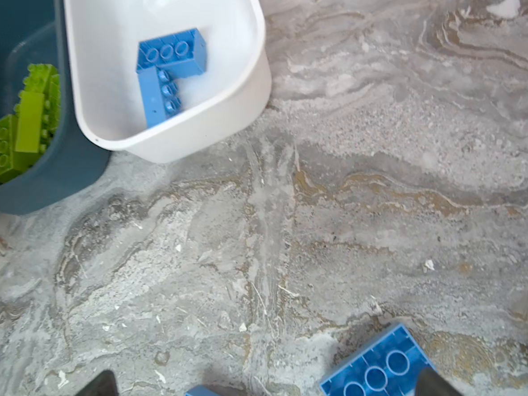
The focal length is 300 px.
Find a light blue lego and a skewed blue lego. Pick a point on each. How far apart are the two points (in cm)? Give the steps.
Light blue lego: pixel (174, 52), depth ≈ 28.1 cm
Skewed blue lego: pixel (373, 379), depth ≈ 18.8 cm
Offset across the image ≈ 28.5 cm
Depth offset = 28.1 − 18.8 = 9.3 cm
Distance = √(offset across the image² + depth offset²) = √(28.5² + 9.3²) = 30.0 cm
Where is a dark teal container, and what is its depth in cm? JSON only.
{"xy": [5, 28], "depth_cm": 35.7}
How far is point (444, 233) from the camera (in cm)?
21.3
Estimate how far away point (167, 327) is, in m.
0.261
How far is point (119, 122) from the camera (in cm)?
27.9
